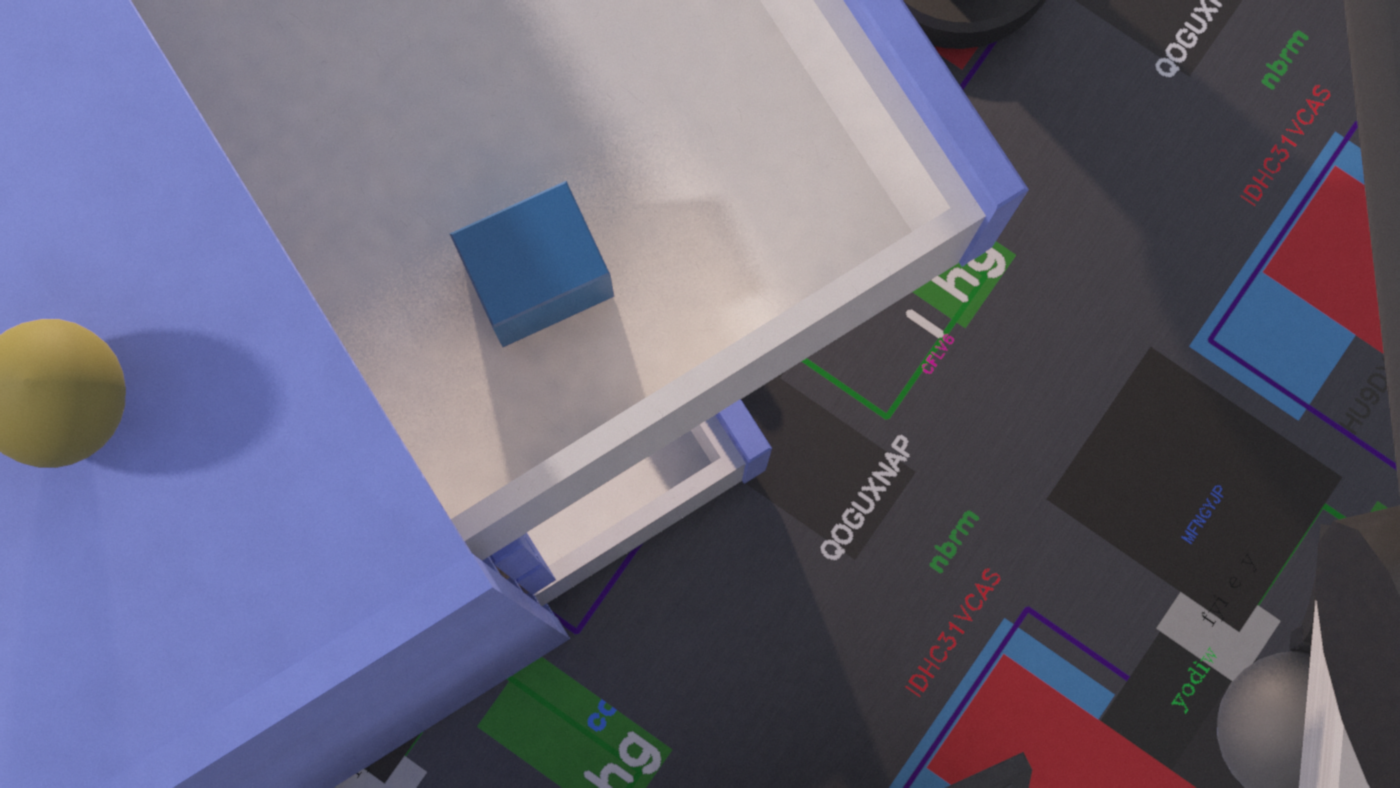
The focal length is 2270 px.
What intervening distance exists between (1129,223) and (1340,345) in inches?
4.69

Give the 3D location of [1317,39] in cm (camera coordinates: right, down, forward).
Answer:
(30.9, -17.8, 113.7)

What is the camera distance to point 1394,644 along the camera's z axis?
509 mm

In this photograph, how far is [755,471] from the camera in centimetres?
106.1

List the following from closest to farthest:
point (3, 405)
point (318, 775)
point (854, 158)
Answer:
point (3, 405), point (854, 158), point (318, 775)

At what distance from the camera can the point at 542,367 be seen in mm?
776

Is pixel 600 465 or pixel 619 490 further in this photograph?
pixel 619 490

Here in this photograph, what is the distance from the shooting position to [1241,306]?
1.117 m

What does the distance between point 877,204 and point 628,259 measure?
88mm

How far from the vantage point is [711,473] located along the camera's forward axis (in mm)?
1015

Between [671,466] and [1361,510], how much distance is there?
0.336m

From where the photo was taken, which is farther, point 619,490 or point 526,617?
point 619,490

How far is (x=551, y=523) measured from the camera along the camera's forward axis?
1083 mm

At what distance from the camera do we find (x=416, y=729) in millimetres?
1043

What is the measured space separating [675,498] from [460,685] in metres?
0.133

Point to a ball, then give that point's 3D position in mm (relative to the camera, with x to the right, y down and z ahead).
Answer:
(57,393), at (-178, 0, 630)

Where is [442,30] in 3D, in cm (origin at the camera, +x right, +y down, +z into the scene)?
(-9.0, -12.7, 79.3)

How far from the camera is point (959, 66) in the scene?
44.64 inches
